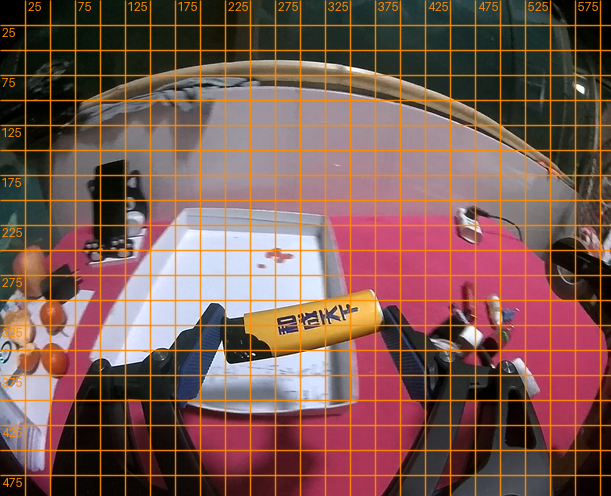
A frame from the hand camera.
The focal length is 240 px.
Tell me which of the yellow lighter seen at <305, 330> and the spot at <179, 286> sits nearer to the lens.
The yellow lighter seen at <305, 330> is closest.
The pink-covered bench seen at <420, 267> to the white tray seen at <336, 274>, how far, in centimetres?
Estimated: 17 centimeters.
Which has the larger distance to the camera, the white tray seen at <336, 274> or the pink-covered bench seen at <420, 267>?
The pink-covered bench is the farther one.
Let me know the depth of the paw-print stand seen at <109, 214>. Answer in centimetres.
About 29 centimeters.
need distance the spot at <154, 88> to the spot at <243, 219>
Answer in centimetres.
It comes to 30 centimeters.
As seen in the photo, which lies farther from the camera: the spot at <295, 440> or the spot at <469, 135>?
Probably the spot at <469, 135>.
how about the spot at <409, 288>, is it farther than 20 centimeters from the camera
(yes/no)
yes
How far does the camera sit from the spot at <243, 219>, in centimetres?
Estimated at 39 centimeters.
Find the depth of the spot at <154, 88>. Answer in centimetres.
It's roughly 28 centimeters from the lens.
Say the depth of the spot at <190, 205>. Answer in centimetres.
Estimated at 40 centimeters.
